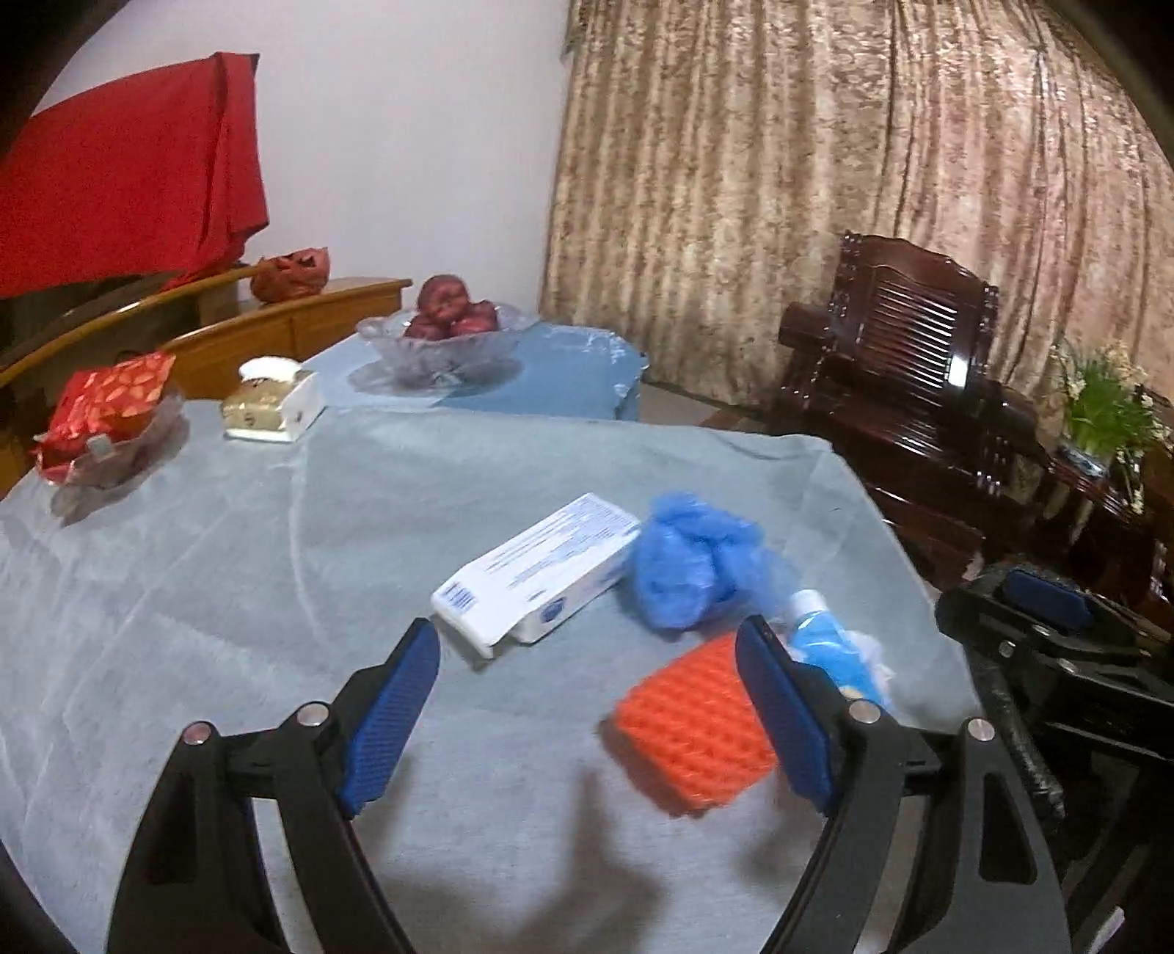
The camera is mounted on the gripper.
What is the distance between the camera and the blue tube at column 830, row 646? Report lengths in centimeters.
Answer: 21.2 cm.
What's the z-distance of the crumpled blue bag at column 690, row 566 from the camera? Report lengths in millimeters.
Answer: 248 mm.
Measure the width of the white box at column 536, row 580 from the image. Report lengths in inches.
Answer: 2.3 in.
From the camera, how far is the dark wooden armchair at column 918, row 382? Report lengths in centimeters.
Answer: 131.6 cm.
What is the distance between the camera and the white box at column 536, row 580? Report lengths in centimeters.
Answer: 24.1 cm.
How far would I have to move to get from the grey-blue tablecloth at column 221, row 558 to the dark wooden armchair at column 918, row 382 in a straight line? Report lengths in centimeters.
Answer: 192.3 cm.
